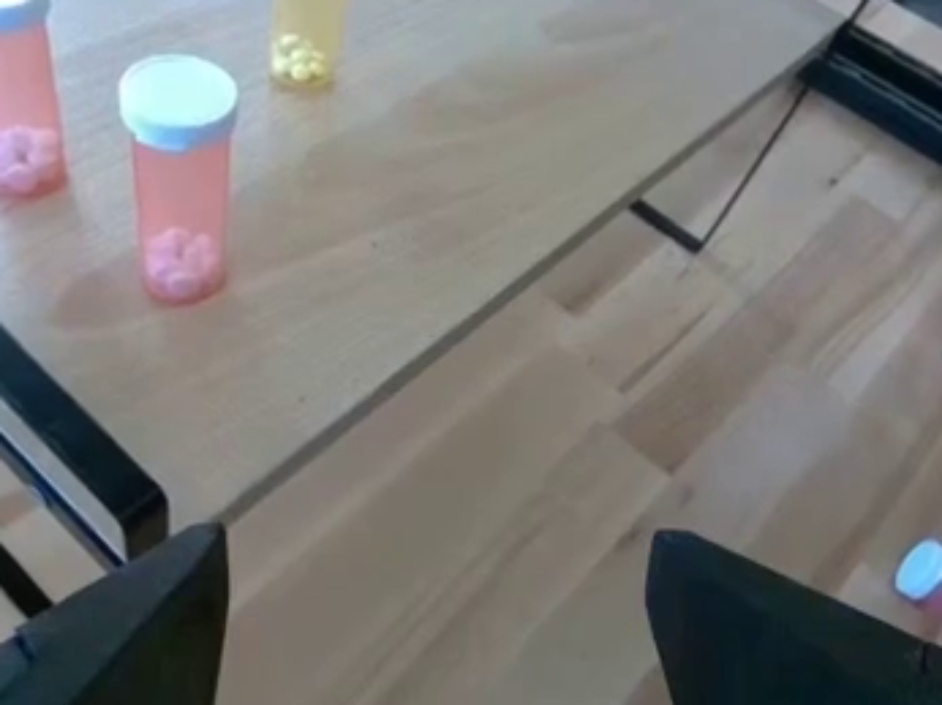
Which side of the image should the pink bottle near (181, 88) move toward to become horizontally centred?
right
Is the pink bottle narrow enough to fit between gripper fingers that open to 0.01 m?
Nope
